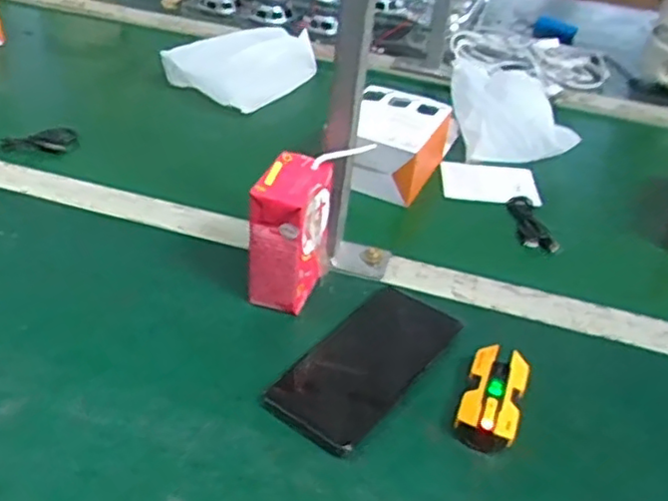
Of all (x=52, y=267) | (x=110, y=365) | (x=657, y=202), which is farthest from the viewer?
(x=657, y=202)

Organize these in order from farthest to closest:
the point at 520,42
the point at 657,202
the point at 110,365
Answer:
the point at 520,42 → the point at 657,202 → the point at 110,365

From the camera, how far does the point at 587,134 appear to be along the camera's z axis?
3.124 ft

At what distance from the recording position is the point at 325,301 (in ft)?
1.81

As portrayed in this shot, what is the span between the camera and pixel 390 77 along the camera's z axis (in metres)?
0.98

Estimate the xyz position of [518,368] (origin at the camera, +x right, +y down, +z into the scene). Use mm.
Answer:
(132, 85, 479)

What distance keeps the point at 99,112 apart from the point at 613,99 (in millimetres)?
867

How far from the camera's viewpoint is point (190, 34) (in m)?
1.02

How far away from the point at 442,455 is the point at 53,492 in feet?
0.79

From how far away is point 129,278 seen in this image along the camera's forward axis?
562 millimetres

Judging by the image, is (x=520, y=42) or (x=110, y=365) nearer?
(x=110, y=365)

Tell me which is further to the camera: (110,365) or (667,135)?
(667,135)

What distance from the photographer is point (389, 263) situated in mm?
587

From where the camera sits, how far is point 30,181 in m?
0.65

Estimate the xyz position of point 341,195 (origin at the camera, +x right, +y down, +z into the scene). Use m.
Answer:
(0.006, -0.045, 0.546)

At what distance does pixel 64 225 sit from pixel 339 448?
0.33 meters

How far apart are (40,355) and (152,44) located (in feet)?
2.31

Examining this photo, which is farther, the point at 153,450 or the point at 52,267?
the point at 52,267

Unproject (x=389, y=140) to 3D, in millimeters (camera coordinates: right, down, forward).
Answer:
(56, -111, 675)

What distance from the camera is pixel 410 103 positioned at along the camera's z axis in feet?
2.38

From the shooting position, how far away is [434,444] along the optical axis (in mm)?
442

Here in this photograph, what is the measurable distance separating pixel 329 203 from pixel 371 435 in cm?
18.1

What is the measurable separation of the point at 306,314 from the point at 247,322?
0.157 ft
